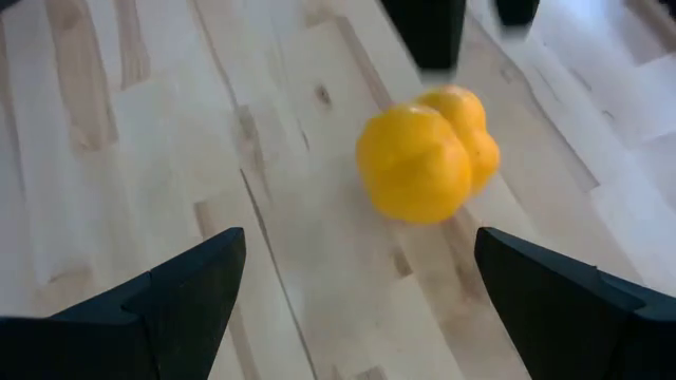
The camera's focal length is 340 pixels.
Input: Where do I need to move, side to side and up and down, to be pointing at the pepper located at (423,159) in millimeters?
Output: The move is 34 millimeters to the right and 8 millimeters up.
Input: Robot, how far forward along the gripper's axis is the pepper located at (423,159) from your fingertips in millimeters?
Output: I'd say 73 millimeters.
